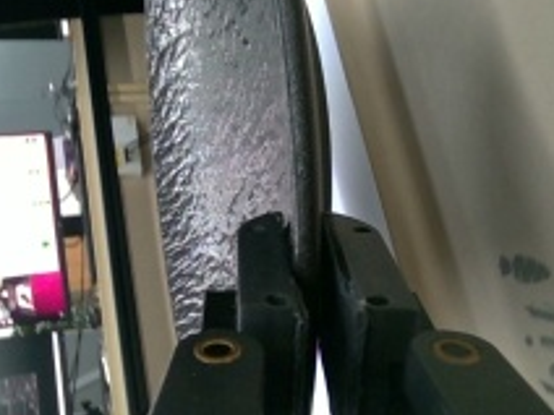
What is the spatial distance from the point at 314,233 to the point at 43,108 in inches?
154.83

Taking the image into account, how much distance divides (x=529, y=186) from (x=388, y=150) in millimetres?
69

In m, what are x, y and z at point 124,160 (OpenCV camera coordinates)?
(-0.409, -0.125, 1.496)

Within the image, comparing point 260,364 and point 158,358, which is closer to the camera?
point 260,364

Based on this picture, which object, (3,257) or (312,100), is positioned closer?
(312,100)

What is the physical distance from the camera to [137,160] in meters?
1.504

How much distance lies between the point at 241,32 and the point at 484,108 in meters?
0.085

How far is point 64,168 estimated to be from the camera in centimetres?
183.5

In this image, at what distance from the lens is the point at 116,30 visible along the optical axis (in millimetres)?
1610

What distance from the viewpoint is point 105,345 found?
4.390 feet

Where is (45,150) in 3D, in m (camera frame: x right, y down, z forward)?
(-0.736, -0.182, 1.766)

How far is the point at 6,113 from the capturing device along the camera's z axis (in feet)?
11.748

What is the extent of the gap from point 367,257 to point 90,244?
62.58 inches

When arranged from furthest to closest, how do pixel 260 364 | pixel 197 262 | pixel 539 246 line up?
1. pixel 197 262
2. pixel 539 246
3. pixel 260 364

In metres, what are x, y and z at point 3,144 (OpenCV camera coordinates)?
(-0.851, -0.195, 1.723)

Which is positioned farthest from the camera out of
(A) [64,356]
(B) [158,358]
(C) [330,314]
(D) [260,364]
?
(A) [64,356]

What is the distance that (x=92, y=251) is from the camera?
155.3 centimetres

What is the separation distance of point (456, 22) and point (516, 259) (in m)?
0.078

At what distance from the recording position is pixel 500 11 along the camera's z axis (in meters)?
0.170

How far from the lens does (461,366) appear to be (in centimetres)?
6.9

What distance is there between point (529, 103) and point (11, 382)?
1740 mm

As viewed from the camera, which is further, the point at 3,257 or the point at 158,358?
the point at 3,257

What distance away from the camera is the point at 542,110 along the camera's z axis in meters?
0.159
